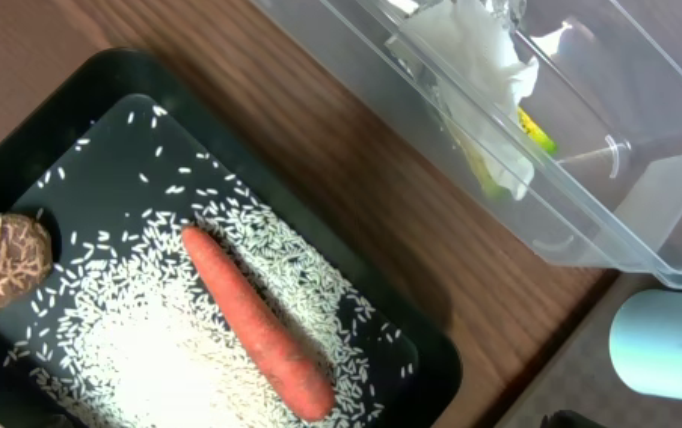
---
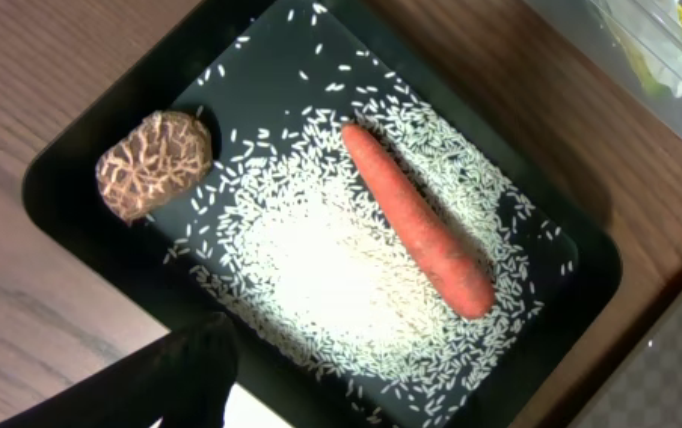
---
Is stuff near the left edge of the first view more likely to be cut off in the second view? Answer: No
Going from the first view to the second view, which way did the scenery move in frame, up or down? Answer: Up
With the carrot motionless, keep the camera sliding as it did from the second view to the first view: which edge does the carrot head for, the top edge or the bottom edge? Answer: The bottom edge
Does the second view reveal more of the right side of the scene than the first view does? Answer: No
